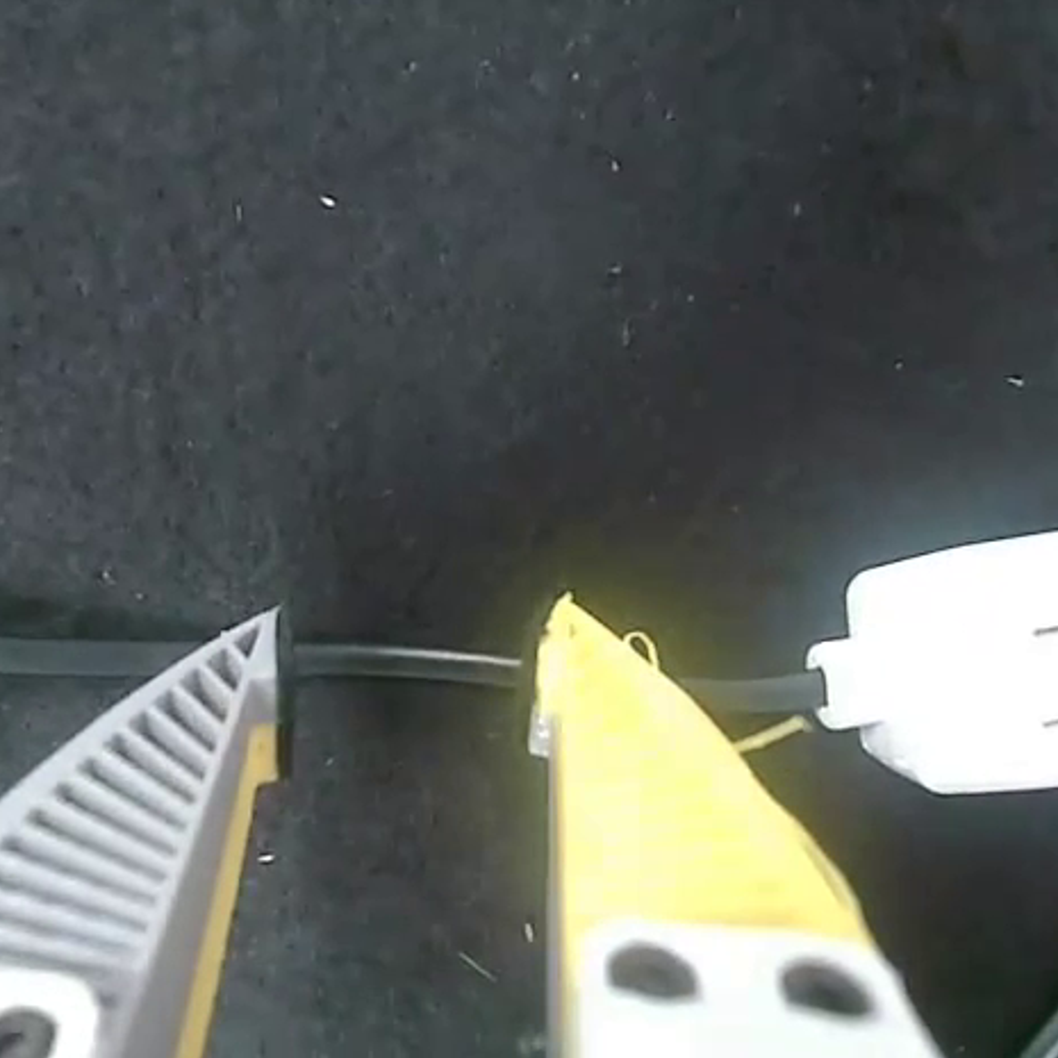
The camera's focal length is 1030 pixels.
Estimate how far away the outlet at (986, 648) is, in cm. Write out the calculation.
Real span ≈ 3.1 cm
Edge pixels: (971, 545), (1007, 790)
Apparent span = sqrt((1007 - 971)^2 + (790 - 545)^2) = 248 px
Depth = focal length * real span / apparent span = 1030 * 3.1 / 248 = 12.9 cm
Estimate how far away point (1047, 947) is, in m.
0.15
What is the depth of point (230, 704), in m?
0.11
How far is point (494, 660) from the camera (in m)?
0.14
